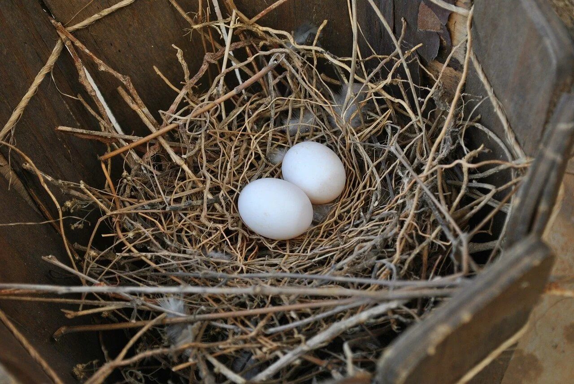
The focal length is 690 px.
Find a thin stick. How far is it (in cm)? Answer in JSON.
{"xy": [198, 318], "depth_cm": 31.4}
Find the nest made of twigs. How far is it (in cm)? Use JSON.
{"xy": [317, 267], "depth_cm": 36.5}
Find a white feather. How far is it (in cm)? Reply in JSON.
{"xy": [178, 329], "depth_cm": 32.0}
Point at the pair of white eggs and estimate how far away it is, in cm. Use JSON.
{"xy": [293, 192], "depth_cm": 36.9}
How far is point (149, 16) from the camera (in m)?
0.399
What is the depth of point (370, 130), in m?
0.403
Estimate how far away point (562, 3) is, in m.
0.308
